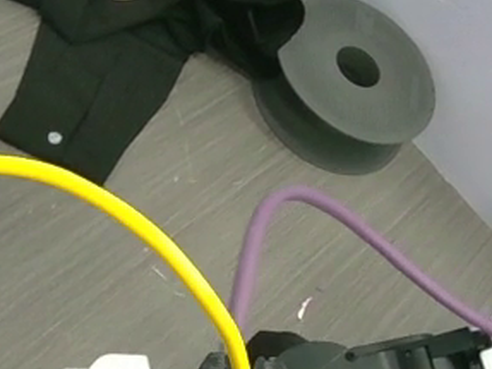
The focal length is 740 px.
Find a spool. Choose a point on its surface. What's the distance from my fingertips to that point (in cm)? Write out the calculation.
Where the fingertips would meet: at (239, 364), depth ≈ 14.9 cm
Spool: at (345, 107), depth ≈ 77.9 cm
Forward = object depth - fingertip depth = 77.9 - 14.9 = 63.0 cm
Right of the fingertips ≈ 10.1 cm
Down from the fingertips ≈ -19.5 cm
Total distance = √(forward² + right² + down²) = √(63.0² + 10.1² + (-19.5)²) = 66.7 cm
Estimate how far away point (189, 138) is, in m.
0.765
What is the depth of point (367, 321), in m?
0.762
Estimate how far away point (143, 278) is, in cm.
67.8
